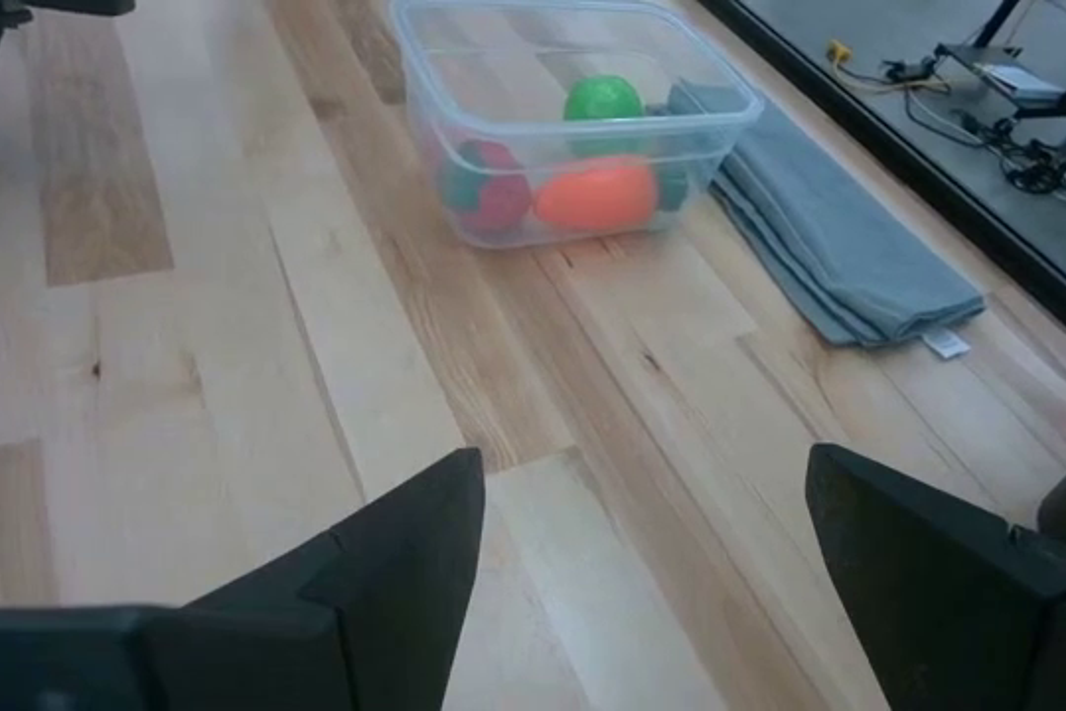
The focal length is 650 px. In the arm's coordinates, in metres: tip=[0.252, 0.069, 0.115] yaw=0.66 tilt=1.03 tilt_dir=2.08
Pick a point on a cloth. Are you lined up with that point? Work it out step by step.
Cloth: at (853, 267)
Going straight down, the gripper lands at: (515, 660)
Offset right in the picture ≈ 0.189 m
Offset up in the picture ≈ 0.231 m
Picture right, in the arm's axes = (cos(yaw), sin(yaw)) = (cos(0.66), sin(0.66)) = (0.790, 0.613)
Picture up, in the arm's axes = (-sin(yaw), cos(yaw)) = (-0.613, 0.790)
Move = offset right × picture right + offset up × picture up = 0.189 × (0.790, 0.613) + 0.231 × (-0.613, 0.790) = (0.008, 0.298) m
New position = tip + move = (0.252, 0.069) + (0.008, 0.298) = (0.260, 0.367) m
Length of the move = √(0.008² + 0.298²) = 0.298 m
Lined up (within 0.02 m)? 0.298 ≥ 0.02, so no
